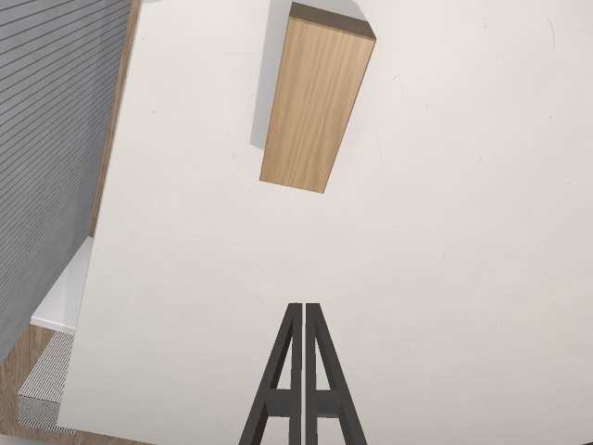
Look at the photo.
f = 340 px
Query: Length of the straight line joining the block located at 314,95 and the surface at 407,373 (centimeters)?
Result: ~57 cm
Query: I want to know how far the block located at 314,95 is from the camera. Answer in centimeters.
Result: ~24 cm
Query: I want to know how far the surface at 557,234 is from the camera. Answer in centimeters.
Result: ~39 cm
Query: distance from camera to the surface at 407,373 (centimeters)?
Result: ~64 cm
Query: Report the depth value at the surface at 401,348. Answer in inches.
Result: ~23 in
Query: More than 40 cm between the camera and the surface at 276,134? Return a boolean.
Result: false
